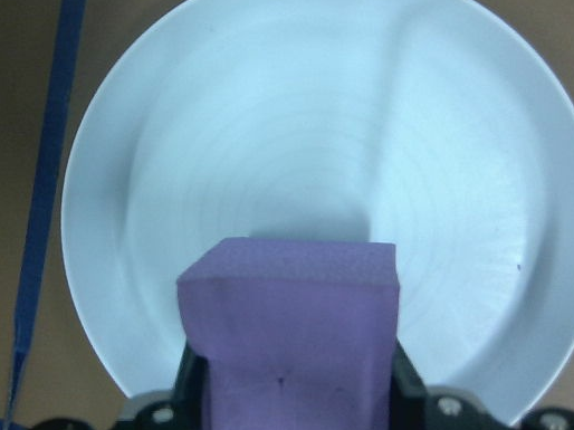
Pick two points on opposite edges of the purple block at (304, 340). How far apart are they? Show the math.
Physical size ~ 5.3 cm
Opposite edges: (188, 340), (395, 340)
Size in the image = 395 - 188 = 207 px
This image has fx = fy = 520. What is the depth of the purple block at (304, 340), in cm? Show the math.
Depth = focal length * physical size / size in the image = 520 * 5.3 / 207 = 13.3 cm
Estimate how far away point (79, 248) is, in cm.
20.1
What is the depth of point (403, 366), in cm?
13.2
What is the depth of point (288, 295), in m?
0.132
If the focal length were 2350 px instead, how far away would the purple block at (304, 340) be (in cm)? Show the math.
Depth = focal length * physical size / size in the image = 2350 * 5.3 / 207 = 60.2 cm
